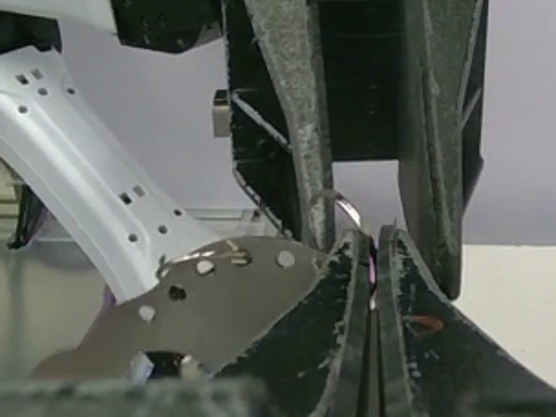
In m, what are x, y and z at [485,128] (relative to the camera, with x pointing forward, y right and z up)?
(0.735, 0.199, 0.076)

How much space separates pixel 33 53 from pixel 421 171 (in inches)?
15.00

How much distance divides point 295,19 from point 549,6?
0.540 metres

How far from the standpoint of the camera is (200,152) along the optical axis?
31.36 inches

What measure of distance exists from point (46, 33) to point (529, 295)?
43.8 cm

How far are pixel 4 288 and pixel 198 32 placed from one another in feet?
1.565

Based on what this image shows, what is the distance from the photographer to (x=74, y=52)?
0.764 m

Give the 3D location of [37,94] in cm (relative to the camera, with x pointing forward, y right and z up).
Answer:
(50.4, -14.5, 7.1)

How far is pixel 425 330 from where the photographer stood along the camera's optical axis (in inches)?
3.69

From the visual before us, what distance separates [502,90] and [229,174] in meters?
0.281

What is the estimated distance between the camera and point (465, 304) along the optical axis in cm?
67.0

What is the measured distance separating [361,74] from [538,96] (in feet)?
1.769

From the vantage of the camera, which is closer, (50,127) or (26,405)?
(26,405)

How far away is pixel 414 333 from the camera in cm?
9.3

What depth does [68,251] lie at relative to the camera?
2.580 ft

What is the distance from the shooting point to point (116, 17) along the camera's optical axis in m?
0.379

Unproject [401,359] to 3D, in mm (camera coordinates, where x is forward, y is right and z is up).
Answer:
(86, 14, -16)

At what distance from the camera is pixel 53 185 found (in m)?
0.498

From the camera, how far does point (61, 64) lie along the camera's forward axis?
52.2 cm
